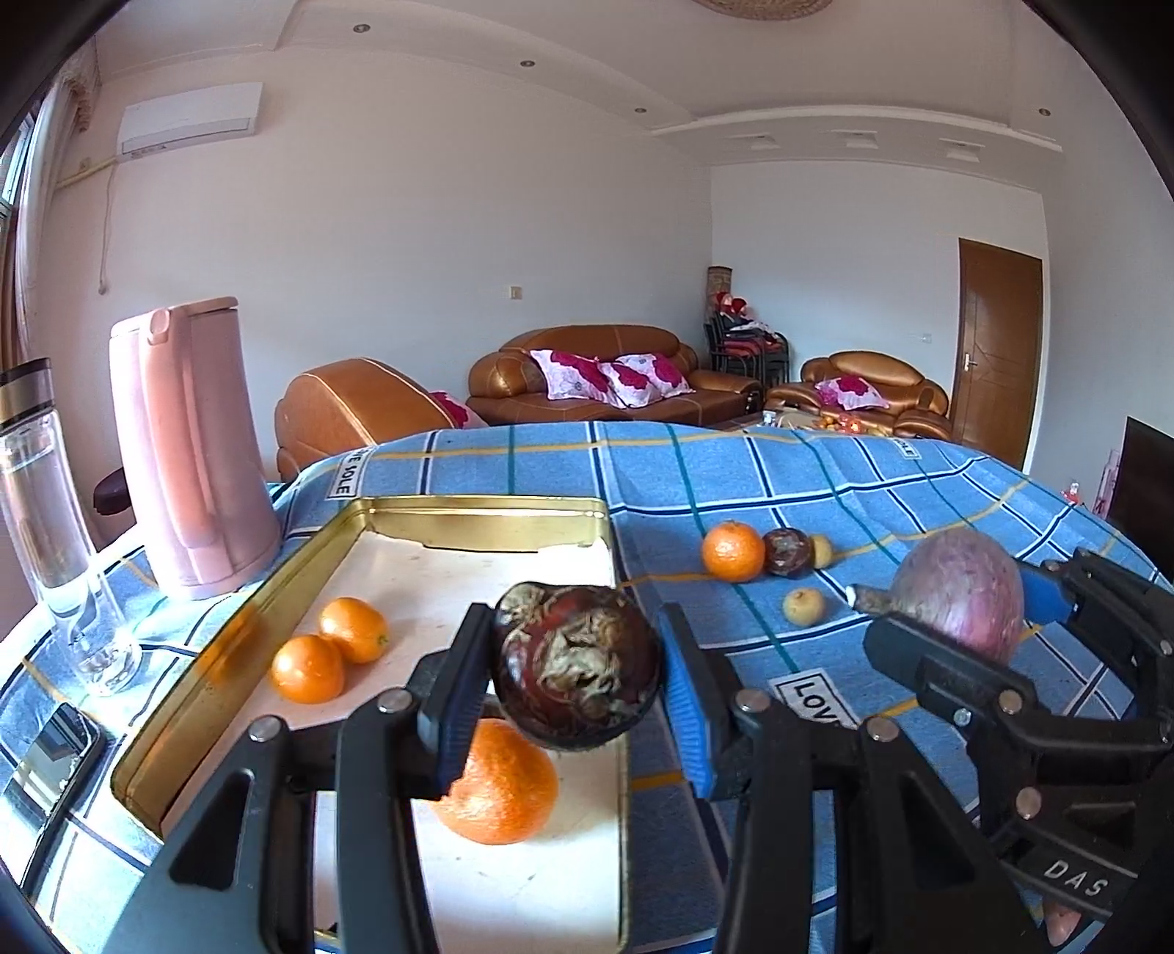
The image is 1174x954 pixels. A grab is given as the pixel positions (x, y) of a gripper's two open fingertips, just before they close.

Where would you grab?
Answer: [[267, 699], [360, 676]]

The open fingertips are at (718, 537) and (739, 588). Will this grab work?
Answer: Yes

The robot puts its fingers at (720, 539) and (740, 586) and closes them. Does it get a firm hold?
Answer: Yes

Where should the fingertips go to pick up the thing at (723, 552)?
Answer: [[686, 557], [772, 558]]

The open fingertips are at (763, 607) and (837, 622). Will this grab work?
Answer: Yes

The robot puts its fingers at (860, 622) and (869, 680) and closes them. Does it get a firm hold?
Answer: No

